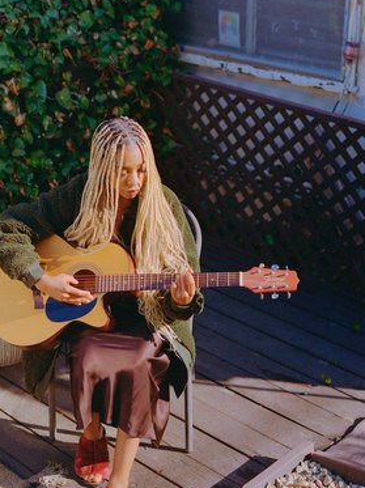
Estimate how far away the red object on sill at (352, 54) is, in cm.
548.4
